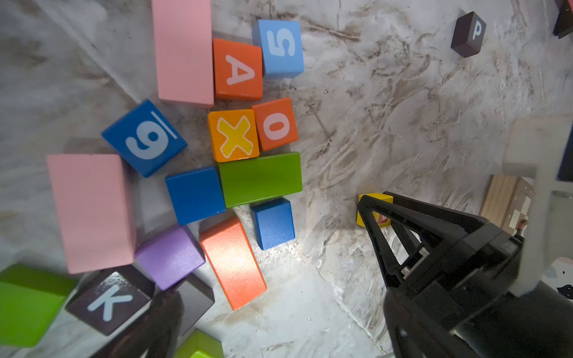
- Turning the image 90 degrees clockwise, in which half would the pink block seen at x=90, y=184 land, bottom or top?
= top
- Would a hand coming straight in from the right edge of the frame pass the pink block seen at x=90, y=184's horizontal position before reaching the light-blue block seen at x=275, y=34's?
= no
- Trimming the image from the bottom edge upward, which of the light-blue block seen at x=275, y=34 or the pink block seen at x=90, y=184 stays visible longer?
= the light-blue block
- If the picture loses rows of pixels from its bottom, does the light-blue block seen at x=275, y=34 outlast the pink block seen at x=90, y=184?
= yes
